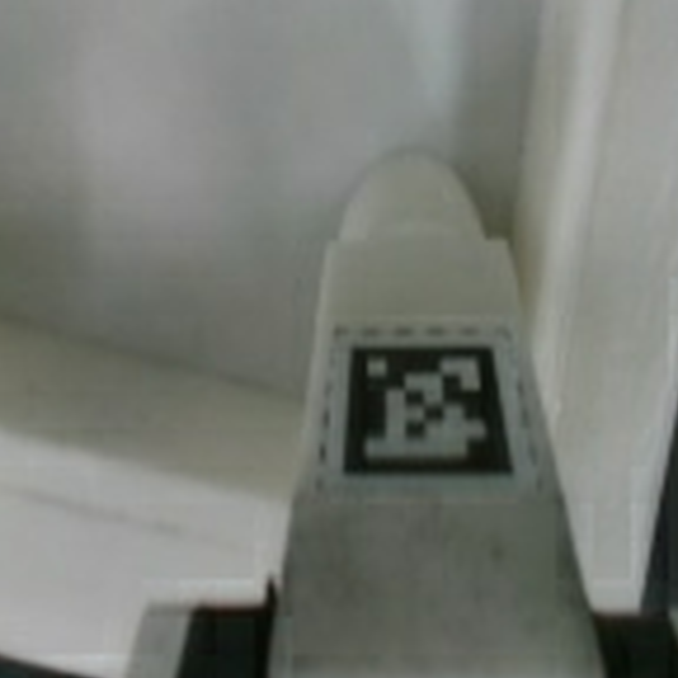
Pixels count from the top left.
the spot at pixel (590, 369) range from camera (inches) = 5.3
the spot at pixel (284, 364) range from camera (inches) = 6.5
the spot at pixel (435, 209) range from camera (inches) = 5.5
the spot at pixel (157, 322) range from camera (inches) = 6.4
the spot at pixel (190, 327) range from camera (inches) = 6.4
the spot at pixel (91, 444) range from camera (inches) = 5.6
